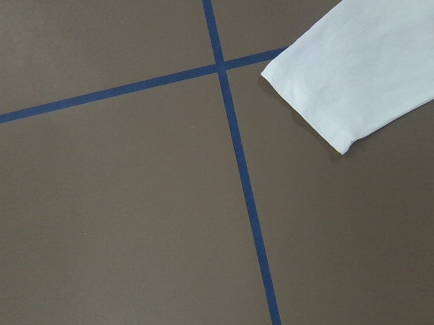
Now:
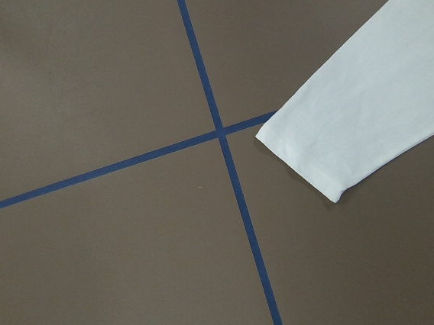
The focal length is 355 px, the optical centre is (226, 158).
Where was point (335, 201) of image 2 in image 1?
[342, 152]
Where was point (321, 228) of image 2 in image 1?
[324, 181]
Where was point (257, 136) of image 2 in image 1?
[262, 73]
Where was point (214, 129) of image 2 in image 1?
[213, 62]
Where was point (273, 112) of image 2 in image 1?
[283, 48]
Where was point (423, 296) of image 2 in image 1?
[425, 260]
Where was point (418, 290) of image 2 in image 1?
[420, 253]
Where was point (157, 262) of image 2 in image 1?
[138, 207]
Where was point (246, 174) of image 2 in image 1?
[246, 116]
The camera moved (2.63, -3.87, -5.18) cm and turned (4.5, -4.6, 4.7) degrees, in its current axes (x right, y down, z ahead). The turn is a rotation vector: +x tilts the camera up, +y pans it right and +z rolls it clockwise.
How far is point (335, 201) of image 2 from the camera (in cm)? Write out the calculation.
Match in image 1: (342, 152)
Lens distortion: small
Without the rotation = (342, 152) rotated by (-4.5, 4.6, -4.7) degrees = (375, 169)
Disparity in x = 375 - 335 = 40 px
Pixels from centre = 375 - 226 = 149 px
Depth = (focal length * move right - pixels from centre * move ahead) / disparity = (355 * 2.63 - 149 * (-5.18)) / 40 = (933.65 - (-771.82)) / 40 = 1705.47 / 40 = 42.6 cm
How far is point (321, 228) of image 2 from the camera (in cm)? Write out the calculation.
Match in image 1: (324, 181)
Lens distortion: small
Without the rotation = (324, 181) rotated by (-4.5, 4.6, -4.7) degrees = (359, 201)
Disparity in x = 359 - 321 = 38 px
Pixels from centre = 359 - 226 = 133 px
Depth = (focal length * move right - pixels from centre * move ahead) / disparity = (355 * 2.63 - 133 * (-5.18)) / 38 = (933.65 - (-688.94)) / 38 = 1622.59 / 38 = 42.7 cm
